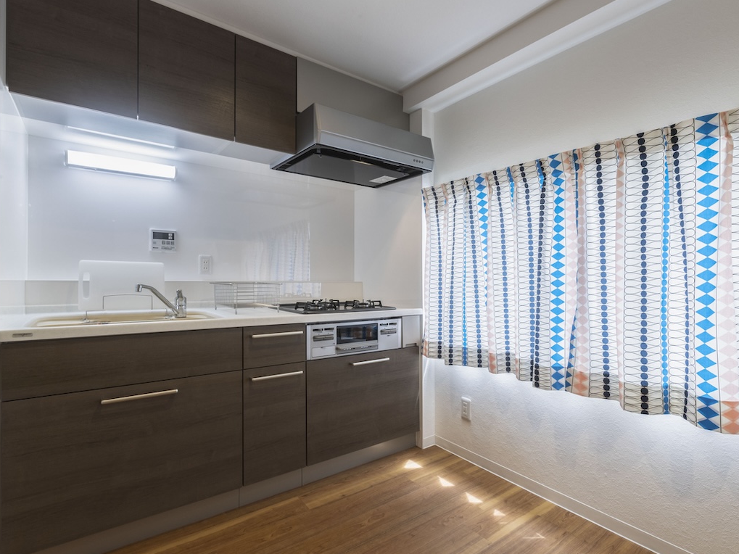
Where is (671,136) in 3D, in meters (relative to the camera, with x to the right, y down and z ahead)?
(1.18, -0.55, 1.47)

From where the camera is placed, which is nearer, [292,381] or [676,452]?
[676,452]

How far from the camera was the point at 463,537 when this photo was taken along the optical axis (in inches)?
67.5

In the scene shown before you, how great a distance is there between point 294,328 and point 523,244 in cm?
126

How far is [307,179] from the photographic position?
9.07 feet

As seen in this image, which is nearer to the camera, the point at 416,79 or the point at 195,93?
the point at 195,93

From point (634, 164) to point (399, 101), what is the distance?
160 cm

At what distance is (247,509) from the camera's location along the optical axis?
1955 millimetres

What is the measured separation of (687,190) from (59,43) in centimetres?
253

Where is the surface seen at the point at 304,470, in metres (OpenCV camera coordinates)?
(-0.35, 1.05, 2.17)

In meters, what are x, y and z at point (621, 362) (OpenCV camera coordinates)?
(1.07, 0.36, 1.62)

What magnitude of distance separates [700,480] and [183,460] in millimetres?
2064

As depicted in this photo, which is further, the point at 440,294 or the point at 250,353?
the point at 440,294

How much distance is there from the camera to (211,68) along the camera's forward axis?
1.98 m

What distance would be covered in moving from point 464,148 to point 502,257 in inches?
30.5

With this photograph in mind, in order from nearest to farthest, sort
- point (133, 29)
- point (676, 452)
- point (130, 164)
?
point (676, 452) → point (133, 29) → point (130, 164)

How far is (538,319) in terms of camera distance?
1929 mm

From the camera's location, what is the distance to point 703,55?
145cm

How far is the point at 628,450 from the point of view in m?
1.65

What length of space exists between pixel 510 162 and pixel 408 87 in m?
0.96

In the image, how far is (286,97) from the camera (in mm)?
2213

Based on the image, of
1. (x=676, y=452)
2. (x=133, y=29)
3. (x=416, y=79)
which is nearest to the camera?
(x=676, y=452)

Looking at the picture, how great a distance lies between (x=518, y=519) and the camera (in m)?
1.83
